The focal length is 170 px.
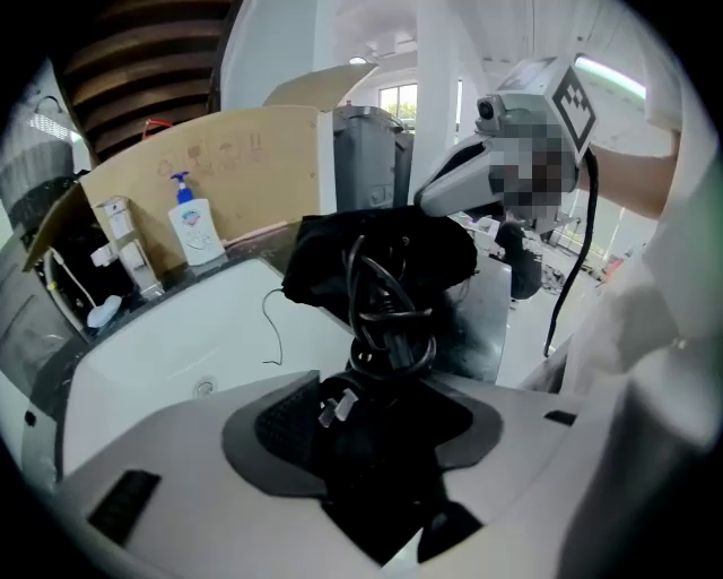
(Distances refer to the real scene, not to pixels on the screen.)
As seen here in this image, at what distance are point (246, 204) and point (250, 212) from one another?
0.02 meters

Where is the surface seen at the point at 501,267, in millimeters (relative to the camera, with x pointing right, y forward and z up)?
(242, 253, 38)

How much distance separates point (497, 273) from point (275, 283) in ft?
1.13

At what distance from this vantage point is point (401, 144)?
44.12 inches

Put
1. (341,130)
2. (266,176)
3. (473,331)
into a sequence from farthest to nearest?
1. (341,130)
2. (266,176)
3. (473,331)

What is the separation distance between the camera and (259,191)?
0.32 meters

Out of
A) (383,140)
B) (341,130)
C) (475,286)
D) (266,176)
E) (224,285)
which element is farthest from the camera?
(383,140)

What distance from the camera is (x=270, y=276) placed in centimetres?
23.6

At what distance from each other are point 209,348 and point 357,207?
96.7 centimetres

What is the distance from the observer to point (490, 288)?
201mm

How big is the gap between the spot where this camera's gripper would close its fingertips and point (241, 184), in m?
0.42

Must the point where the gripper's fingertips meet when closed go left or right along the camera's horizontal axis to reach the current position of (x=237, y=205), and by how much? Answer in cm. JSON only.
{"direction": "left", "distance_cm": 28.2}

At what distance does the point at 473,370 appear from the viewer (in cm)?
11.5

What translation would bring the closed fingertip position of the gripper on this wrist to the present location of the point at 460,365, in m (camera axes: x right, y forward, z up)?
(0.070, 0.010, -0.009)

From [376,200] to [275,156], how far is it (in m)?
0.83

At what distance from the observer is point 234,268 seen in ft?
0.87

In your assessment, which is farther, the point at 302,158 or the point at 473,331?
the point at 302,158

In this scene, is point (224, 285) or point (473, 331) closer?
point (473, 331)

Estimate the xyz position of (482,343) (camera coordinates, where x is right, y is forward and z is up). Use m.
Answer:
(0.110, 0.135, -0.050)

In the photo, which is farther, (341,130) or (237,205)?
(341,130)

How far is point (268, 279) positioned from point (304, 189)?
1.005 feet

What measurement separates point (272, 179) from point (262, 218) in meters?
0.10

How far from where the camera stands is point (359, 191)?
903 mm

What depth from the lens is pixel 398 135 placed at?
1.08m

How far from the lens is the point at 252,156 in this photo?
0.26m

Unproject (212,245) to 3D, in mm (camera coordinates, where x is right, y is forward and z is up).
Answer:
(-288, 258, 82)
